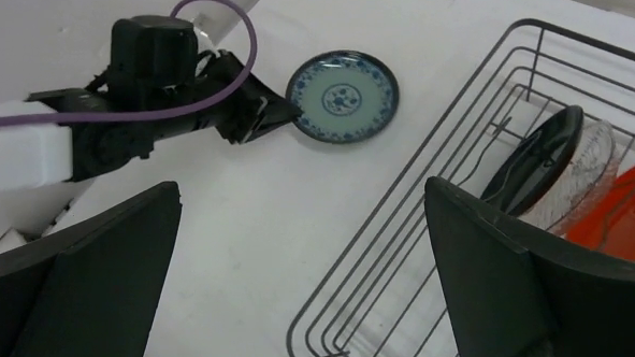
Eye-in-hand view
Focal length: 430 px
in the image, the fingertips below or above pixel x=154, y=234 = Above.
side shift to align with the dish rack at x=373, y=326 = 6.5 centimetres to the right.
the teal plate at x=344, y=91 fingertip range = 44.4 centimetres.
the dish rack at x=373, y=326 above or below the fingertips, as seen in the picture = Below.
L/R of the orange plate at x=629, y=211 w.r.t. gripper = Right.
